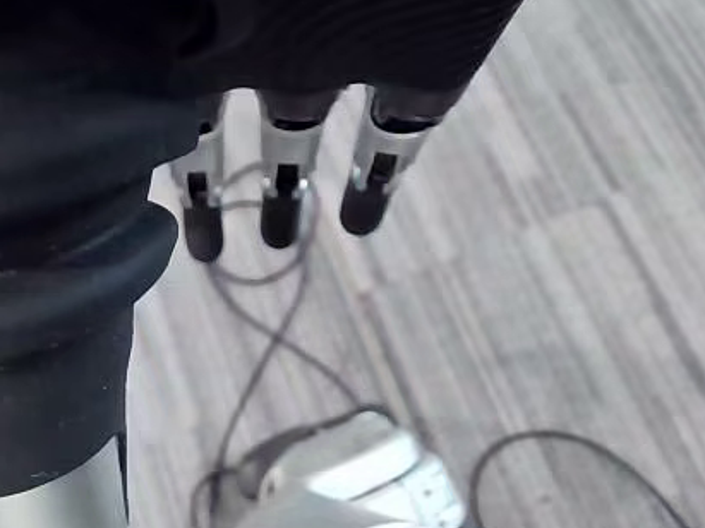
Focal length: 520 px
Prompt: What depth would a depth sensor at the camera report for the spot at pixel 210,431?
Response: approximately 61.1 cm

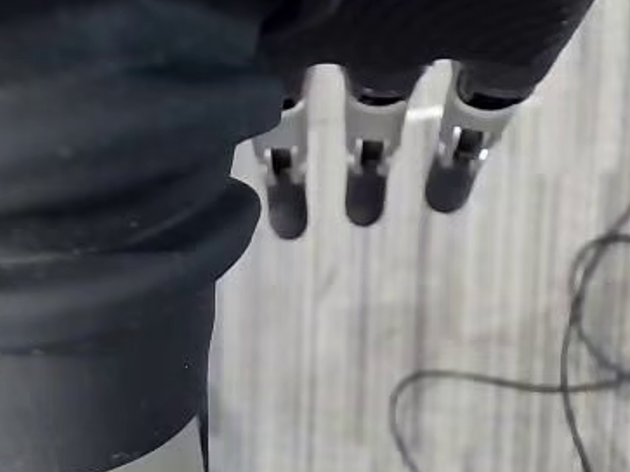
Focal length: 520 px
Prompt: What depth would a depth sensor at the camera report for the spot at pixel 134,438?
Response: approximately 6.6 cm

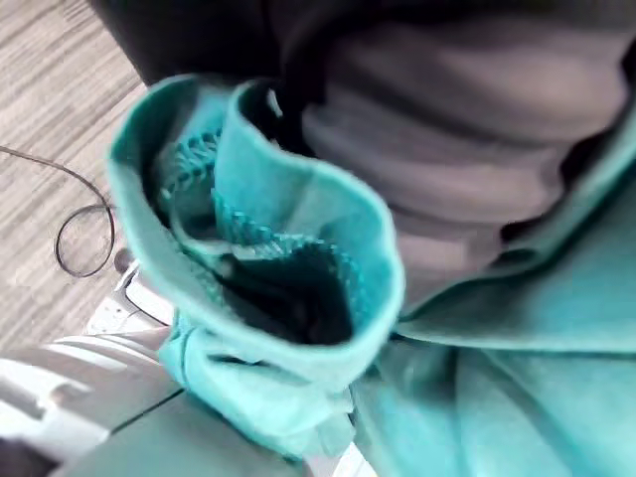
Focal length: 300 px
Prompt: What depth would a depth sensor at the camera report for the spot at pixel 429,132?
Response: approximately 6.3 cm

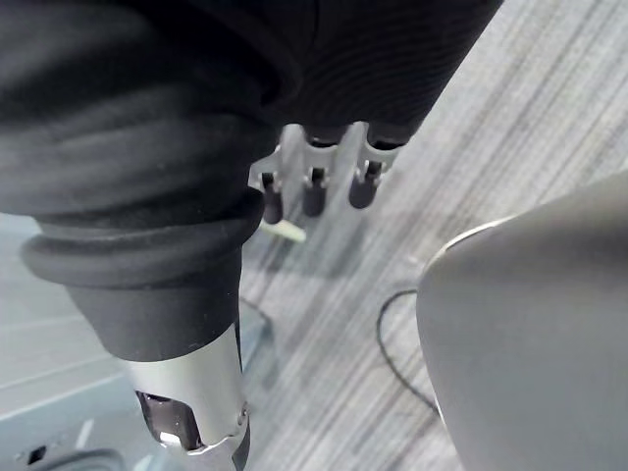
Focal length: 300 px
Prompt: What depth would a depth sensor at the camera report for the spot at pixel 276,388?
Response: approximately 67.9 cm

